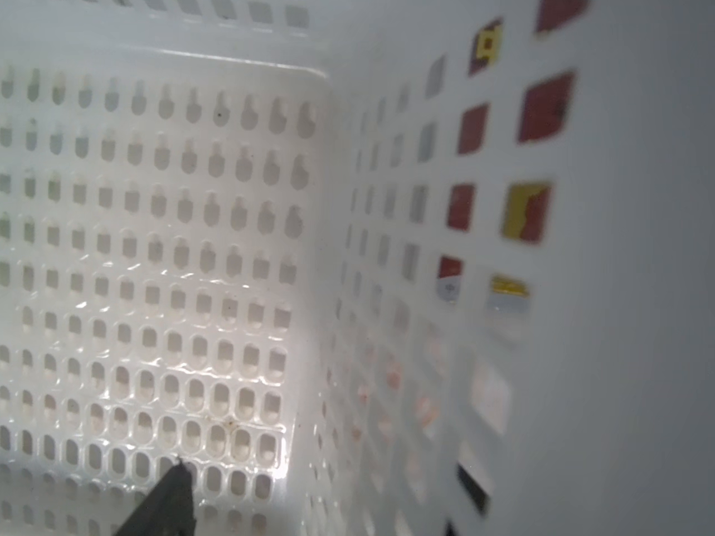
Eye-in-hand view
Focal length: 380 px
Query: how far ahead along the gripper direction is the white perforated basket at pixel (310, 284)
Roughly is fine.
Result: Something like 2 in.
